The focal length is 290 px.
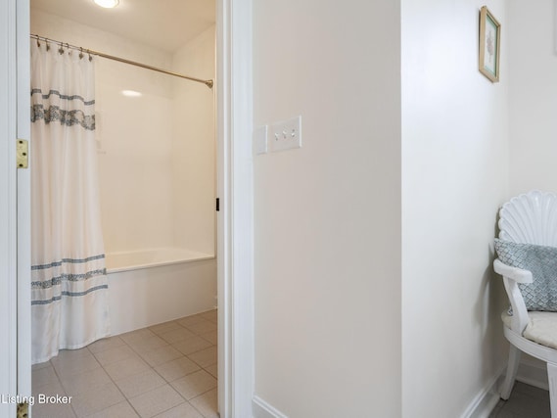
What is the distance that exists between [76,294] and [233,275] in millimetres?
1472

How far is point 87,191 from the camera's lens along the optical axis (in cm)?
213

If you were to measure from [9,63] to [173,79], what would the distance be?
2623mm

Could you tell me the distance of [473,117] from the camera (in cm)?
136

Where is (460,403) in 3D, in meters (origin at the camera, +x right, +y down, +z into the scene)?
(0.77, 0.82, 1.23)

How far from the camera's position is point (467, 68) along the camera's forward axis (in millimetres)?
1297

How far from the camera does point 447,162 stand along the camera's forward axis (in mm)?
1136

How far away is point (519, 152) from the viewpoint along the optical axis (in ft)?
5.66

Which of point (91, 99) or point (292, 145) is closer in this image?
point (292, 145)

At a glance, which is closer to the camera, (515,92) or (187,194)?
(515,92)

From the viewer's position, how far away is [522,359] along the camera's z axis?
5.57 feet

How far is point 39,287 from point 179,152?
6.18 feet

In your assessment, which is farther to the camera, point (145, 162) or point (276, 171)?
point (145, 162)

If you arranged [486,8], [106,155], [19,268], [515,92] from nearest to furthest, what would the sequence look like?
1. [19,268]
2. [486,8]
3. [515,92]
4. [106,155]

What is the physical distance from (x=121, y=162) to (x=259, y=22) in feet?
7.82

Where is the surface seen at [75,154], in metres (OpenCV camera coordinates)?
(-1.48, -0.40, 2.09)

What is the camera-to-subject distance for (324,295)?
3.44ft

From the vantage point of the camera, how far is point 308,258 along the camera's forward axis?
1.10m

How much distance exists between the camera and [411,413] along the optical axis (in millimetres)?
886

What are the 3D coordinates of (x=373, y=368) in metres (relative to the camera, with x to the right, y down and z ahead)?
(0.30, 0.50, 0.92)

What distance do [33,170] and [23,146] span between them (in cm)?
115

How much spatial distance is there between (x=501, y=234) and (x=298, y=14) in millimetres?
1478

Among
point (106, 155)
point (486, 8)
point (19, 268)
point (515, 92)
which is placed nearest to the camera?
point (19, 268)
